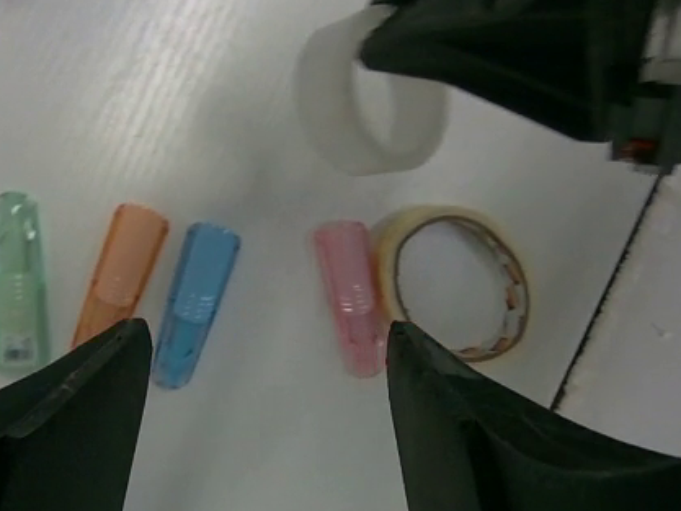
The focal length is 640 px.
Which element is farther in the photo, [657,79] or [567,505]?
[657,79]

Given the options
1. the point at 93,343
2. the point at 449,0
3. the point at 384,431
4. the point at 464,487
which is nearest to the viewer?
the point at 464,487

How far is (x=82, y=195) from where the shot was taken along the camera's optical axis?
298 mm

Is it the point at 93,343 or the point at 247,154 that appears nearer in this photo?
the point at 93,343

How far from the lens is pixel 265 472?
33.9 centimetres

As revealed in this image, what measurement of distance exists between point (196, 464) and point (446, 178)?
0.668 feet

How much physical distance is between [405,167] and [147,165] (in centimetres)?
15.6

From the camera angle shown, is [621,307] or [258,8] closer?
[258,8]

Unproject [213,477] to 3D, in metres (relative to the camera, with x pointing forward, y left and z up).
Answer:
(0.330, 0.067, -0.117)

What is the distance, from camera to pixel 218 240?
309mm

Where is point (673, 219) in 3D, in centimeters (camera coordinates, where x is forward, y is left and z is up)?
(40.4, -20.2, 2.2)

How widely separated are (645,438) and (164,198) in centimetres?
32.9

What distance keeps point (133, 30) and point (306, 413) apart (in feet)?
0.70

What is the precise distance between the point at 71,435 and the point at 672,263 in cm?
39.6

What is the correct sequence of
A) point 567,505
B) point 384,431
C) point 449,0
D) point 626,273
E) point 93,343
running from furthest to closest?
point 626,273 > point 384,431 > point 449,0 > point 93,343 > point 567,505

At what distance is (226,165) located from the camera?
1.044ft

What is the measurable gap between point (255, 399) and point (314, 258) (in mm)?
80

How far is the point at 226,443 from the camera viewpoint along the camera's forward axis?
1.086 feet

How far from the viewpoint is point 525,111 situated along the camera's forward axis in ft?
0.62

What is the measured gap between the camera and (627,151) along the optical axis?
0.16 meters

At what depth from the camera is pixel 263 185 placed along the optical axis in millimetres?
325

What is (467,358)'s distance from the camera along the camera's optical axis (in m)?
0.36

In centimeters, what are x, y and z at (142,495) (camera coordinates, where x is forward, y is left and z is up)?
(32.0, 10.2, -12.4)
